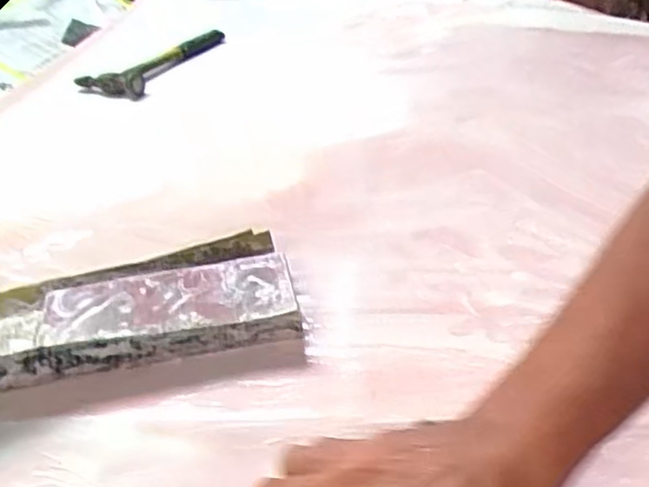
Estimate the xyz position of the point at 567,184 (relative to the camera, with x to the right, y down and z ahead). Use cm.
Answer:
(23.0, -5.5, 62.4)

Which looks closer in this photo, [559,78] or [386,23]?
[559,78]

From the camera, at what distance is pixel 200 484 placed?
0.394 metres

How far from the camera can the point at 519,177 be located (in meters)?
0.632

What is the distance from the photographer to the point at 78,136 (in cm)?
89.7

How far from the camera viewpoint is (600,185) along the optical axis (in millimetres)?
620

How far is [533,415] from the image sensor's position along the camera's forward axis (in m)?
0.307

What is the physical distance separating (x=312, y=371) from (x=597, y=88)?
1.853ft

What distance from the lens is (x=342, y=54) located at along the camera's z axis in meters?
0.927

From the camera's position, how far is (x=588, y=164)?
2.118 feet

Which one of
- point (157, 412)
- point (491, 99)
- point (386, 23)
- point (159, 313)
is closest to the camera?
point (157, 412)

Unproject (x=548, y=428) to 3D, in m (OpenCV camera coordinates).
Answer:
(0.102, 0.084, 0.301)

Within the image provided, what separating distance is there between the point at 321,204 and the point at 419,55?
1.227 feet

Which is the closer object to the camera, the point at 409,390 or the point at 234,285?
the point at 409,390

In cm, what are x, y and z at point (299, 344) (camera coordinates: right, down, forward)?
(-1.8, 7.1, 46.4)

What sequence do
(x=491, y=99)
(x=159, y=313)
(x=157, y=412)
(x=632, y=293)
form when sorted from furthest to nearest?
(x=491, y=99) → (x=159, y=313) → (x=157, y=412) → (x=632, y=293)

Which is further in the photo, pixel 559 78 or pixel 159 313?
pixel 559 78

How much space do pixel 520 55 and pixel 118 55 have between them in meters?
0.835

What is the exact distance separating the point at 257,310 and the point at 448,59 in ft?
1.762

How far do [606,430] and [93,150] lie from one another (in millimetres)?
785

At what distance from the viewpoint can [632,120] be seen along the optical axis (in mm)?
716

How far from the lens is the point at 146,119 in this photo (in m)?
0.884

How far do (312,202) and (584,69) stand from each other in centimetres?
48.1
